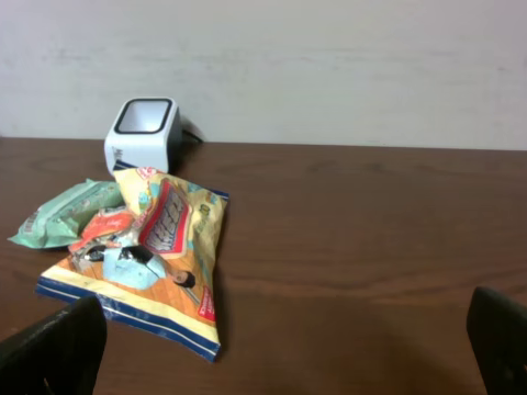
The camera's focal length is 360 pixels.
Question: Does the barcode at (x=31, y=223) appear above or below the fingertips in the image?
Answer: In the image, the barcode at (x=31, y=223) is above the fingertips.

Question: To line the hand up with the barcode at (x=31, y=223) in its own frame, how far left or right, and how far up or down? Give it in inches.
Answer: The alignment correction needed for the barcode at (x=31, y=223) in gripper coordinates is 9.9 in to the left and 4.0 in down.

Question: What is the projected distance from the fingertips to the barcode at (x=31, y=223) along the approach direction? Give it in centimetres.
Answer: 23.8 cm in the pointing direction.

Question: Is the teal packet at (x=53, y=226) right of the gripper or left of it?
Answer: Left, as far as I can tell.

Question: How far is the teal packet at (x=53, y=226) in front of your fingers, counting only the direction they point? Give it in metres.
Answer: 0.231 m along the approach axis.

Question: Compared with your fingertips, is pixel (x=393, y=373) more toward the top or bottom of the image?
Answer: Pixel (x=393, y=373) is closer to the bottom edge than the fingertips.

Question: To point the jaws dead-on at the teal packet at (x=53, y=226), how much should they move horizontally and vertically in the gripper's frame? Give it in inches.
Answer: You'd move 8.9 in to the left and 4.0 in down.

